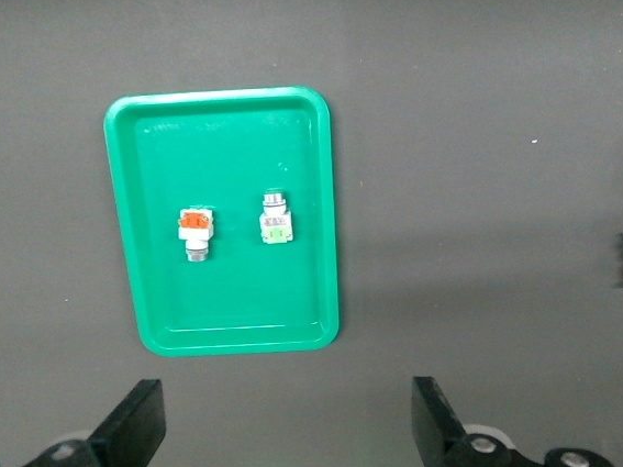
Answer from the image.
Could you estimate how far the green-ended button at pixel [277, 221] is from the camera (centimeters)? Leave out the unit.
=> 52.2
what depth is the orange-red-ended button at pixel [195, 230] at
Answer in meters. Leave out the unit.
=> 0.525
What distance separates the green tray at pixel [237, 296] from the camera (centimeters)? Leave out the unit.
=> 57.4
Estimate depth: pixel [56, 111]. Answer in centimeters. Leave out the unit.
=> 52.3
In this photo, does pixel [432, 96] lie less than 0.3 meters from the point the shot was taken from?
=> No.
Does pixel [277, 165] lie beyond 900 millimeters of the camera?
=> No.
